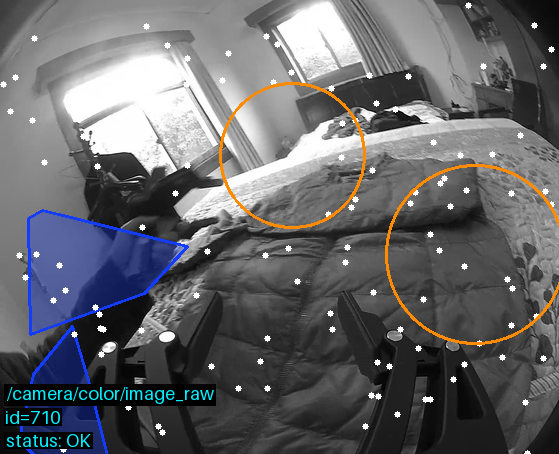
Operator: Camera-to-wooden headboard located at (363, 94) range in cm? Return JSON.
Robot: {"estimate_cm": 207.7}
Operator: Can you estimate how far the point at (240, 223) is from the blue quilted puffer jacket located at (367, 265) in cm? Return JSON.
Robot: {"estimate_cm": 27.4}
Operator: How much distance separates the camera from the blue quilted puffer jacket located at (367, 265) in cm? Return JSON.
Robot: {"estimate_cm": 19.5}
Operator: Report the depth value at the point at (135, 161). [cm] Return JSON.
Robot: {"estimate_cm": 113.9}
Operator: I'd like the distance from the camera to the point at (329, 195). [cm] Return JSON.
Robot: {"estimate_cm": 35.7}
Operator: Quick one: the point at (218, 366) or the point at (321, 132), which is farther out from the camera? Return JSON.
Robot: {"estimate": "point at (321, 132)"}
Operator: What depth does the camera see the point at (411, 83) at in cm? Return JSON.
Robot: {"estimate_cm": 167.9}
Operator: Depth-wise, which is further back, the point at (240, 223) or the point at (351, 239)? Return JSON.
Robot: {"estimate": "point at (240, 223)"}
